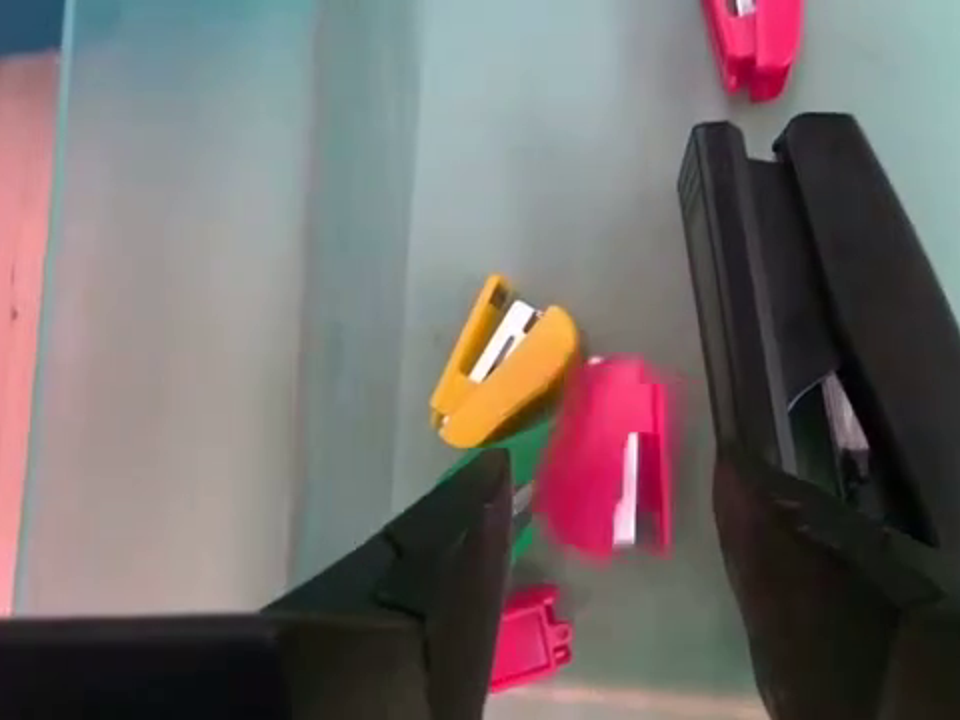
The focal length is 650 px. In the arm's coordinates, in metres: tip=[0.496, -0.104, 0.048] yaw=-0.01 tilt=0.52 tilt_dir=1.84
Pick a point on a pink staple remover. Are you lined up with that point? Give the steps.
Pink staple remover: at (613, 481)
Where the gripper would land: (624, 469)
Gap right in the image ≈ -0.002 m
Gap up in the image ≈ -0.002 m
Image right, in the arm's axes = (cos(yaw), sin(yaw)) = (cos(-0.01), sin(-0.01)) = (1.000, -0.010)
Image up, in the arm's axes = (-sin(yaw), cos(yaw)) = (0.010, 1.000)
Move = gap right * image right + gap up * image up = -0.002 * (1.000, -0.010) + (-0.002) * (0.010, 1.000) = (-0.002, -0.002) m
Target = tip + move = (0.496, -0.104) + (-0.002, -0.002) = (0.494, -0.106) m
Length of the move = sqrt((-0.002)^2 + (-0.002)^2) = 0.003 m
Lined up (within 0.02 m)? 0.003 < 0.02, so yes
